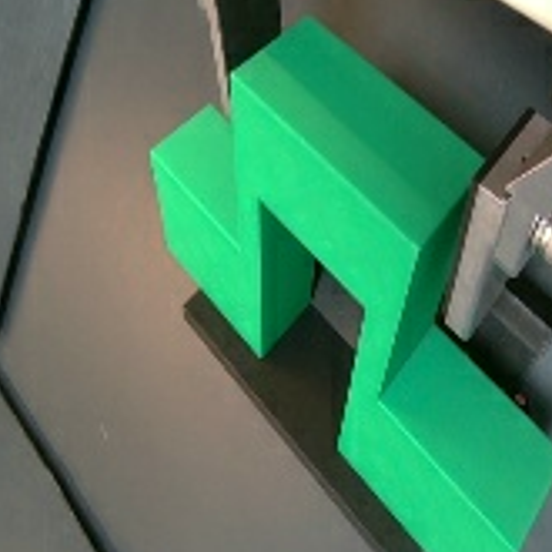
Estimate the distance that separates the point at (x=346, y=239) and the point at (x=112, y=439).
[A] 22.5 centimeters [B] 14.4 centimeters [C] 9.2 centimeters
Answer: [A]
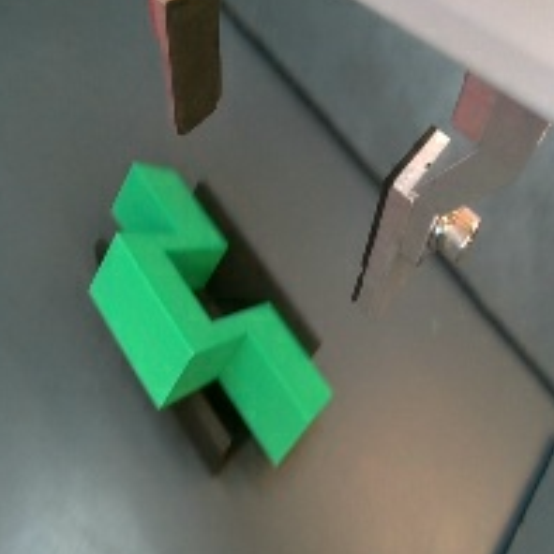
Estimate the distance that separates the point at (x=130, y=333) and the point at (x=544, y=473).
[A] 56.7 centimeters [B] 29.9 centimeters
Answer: [B]
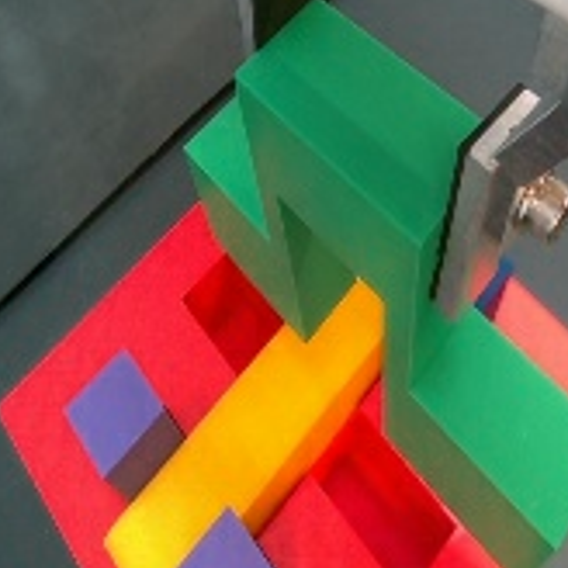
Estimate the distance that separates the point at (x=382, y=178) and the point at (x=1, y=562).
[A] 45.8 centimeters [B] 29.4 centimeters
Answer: [B]
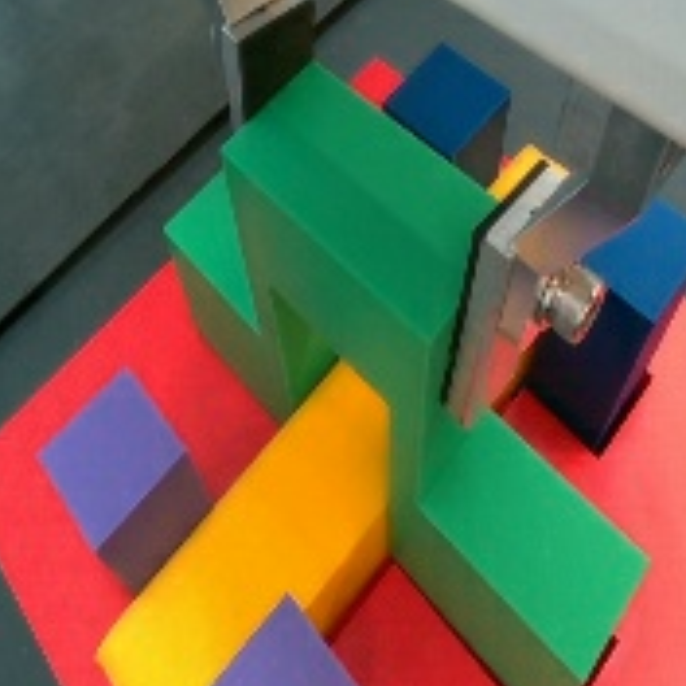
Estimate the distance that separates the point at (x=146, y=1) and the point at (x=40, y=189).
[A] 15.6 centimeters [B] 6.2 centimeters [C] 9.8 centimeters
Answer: [C]
